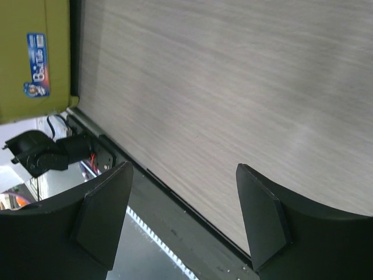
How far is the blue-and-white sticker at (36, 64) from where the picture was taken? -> 0.41 meters
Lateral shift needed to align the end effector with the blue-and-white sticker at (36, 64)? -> 0.27 meters to the left
